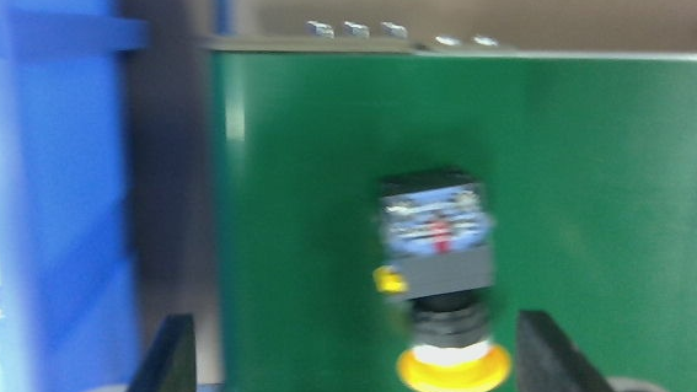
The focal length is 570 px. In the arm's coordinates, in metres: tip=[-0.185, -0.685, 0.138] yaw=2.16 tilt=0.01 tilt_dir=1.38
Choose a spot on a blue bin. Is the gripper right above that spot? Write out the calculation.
Blue bin: at (46, 35)
Going straight down, the gripper lands at: (337, 245)
Offset right in the picture ≈ -0.096 m
Offset up in the picture ≈ 0.086 m
Picture right, in the arm's axes = (cos(yaw), sin(yaw)) = (cos(2.16), sin(2.16)) = (-0.556, 0.831)
Picture up, in the arm's axes = (-sin(yaw), cos(yaw)) = (-0.831, -0.556)
Move = offset right × picture right + offset up × picture up = -0.096 × (-0.556, 0.831) + 0.086 × (-0.831, -0.556) = (-0.018, -0.128) m
Target = tip + move = (-0.185, -0.685) + (-0.018, -0.128) = (-0.203, -0.813) m
Distance to move = √((-0.018)² + (-0.128)²) = 0.129 m
Lined up (within 0.02 m)? 0.129 ≥ 0.02, so no
